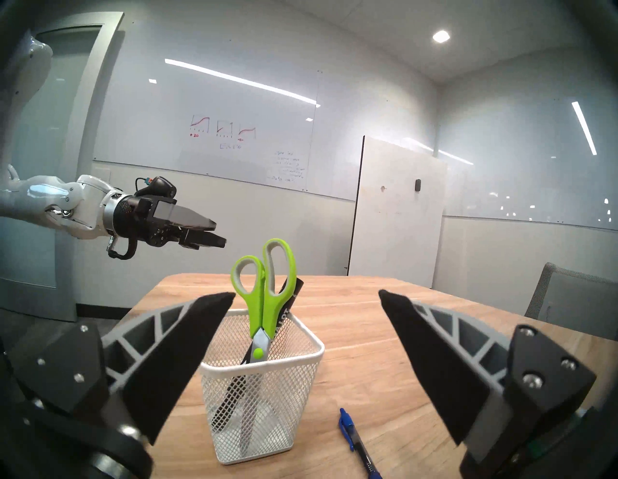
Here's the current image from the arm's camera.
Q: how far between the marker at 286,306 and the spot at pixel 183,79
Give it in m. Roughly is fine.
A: 2.2 m
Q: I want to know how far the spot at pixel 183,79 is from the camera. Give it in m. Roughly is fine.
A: 1.7 m
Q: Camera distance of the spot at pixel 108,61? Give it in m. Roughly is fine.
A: 1.4 m
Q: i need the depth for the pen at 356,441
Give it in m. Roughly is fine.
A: 0.2 m
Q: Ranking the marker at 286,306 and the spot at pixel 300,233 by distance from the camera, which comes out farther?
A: the spot at pixel 300,233
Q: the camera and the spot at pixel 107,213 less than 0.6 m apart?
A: yep
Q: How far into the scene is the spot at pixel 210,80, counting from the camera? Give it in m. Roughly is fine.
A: 1.8 m
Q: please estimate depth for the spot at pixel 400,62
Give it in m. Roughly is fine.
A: 2.5 m
